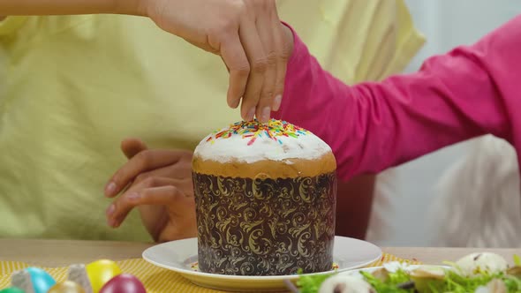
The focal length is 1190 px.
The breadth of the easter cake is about 13 centimetres.
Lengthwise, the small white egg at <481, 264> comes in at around 4 centimetres.
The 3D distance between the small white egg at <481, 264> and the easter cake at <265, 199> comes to 20 centimetres.
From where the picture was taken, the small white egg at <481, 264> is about 86 centimetres away.
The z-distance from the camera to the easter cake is 98 centimetres.
